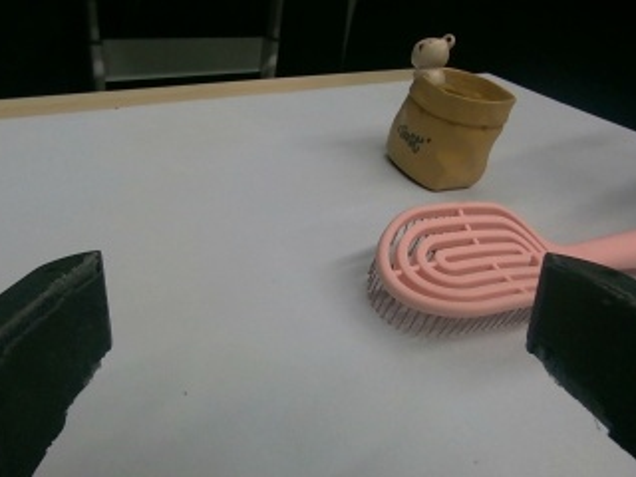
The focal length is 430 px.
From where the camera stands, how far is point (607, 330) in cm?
7.6

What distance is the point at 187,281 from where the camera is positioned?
0.228 meters

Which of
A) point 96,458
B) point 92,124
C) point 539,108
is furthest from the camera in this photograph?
point 539,108

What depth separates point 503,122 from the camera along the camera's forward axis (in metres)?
0.338

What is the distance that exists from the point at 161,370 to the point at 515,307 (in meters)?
0.169

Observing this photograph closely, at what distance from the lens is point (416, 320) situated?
0.239 meters

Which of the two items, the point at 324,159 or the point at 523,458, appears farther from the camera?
the point at 324,159

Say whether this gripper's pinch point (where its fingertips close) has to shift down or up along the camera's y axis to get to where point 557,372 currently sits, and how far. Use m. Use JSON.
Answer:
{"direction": "down", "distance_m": 0.018}

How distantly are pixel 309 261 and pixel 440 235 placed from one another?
0.251 feet

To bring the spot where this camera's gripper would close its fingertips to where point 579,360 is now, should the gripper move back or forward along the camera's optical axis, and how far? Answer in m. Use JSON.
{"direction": "back", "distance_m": 0.032}

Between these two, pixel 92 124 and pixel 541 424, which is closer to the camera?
pixel 541 424

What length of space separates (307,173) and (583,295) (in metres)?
0.278

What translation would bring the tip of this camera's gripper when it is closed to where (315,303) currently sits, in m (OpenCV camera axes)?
(-0.002, 0.028, 0.121)

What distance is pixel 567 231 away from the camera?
35.2 centimetres

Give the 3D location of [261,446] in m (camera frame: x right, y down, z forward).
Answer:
(-0.022, 0.081, 0.167)

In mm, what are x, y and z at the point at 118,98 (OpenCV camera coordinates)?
(-207, -146, 430)

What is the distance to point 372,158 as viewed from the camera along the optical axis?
1.282 ft

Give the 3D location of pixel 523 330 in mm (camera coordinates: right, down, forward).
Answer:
(114, 51, 250)

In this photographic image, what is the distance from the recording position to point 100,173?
0.957ft

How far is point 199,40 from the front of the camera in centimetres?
164.9

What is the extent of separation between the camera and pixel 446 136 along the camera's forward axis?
0.331m

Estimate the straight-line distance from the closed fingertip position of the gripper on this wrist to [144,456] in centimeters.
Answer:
10.5

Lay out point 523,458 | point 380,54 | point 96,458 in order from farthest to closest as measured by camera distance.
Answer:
point 380,54 > point 523,458 > point 96,458

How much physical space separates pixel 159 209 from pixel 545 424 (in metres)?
0.241

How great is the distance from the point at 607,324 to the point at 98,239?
0.791ft

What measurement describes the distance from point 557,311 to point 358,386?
0.128 m

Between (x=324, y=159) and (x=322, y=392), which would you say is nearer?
(x=322, y=392)
